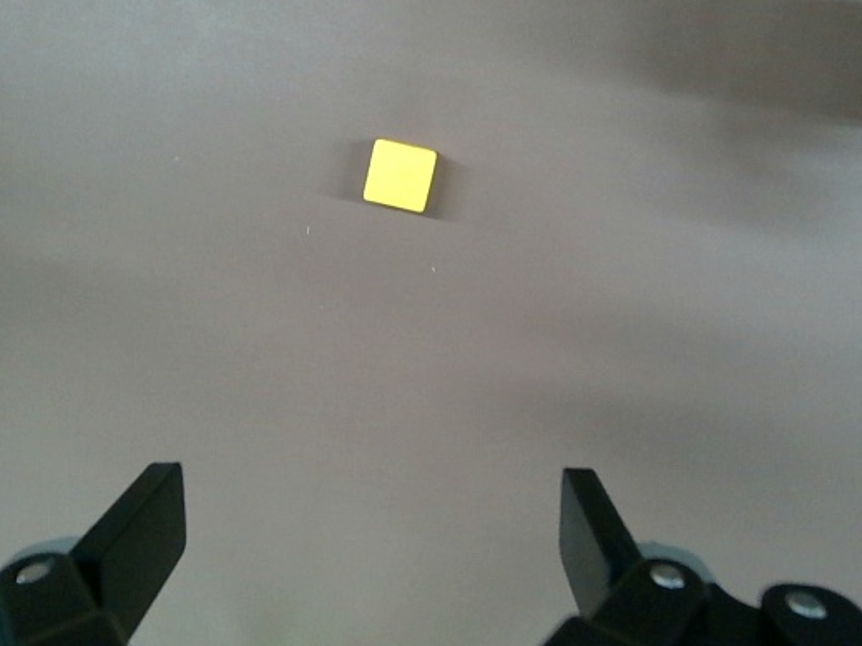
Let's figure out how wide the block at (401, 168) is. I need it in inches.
2.0
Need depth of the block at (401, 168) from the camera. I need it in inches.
20.0
